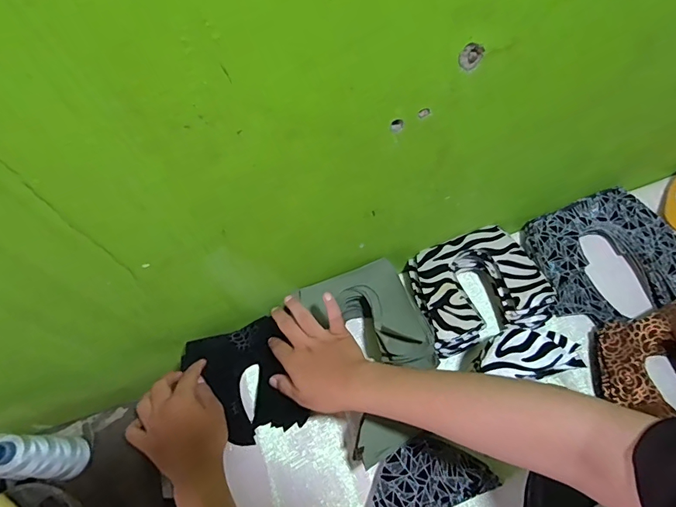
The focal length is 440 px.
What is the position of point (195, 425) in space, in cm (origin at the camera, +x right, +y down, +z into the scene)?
(-14.0, 17.1, 45.7)

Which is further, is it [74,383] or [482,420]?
[74,383]

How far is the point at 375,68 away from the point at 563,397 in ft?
0.936

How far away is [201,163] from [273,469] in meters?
0.364

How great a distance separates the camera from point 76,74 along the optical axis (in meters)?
0.267

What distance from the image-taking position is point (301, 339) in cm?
49.2

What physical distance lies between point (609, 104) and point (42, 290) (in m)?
0.611

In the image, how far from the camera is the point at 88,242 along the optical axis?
384 mm

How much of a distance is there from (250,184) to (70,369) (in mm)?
392

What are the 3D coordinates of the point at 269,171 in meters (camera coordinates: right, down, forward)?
(-0.056, -0.069, 0.378)

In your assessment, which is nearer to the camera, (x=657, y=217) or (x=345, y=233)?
(x=345, y=233)

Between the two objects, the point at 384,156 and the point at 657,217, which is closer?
the point at 384,156

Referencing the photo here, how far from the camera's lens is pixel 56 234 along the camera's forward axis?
0.366 m

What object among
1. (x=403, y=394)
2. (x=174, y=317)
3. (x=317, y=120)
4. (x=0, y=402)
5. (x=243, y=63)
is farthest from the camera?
(x=0, y=402)

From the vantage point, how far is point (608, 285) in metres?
0.598

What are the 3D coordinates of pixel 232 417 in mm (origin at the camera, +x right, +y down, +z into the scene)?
(-123, 193, 535)

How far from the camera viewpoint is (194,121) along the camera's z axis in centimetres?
31.3

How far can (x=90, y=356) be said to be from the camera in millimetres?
575

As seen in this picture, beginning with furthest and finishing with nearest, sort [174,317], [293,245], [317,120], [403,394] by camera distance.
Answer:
[174,317] > [293,245] > [403,394] > [317,120]

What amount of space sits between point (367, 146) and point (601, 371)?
39.3cm

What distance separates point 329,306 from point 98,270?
22.2 centimetres

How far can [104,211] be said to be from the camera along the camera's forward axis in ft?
1.191

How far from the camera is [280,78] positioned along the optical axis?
0.994 feet
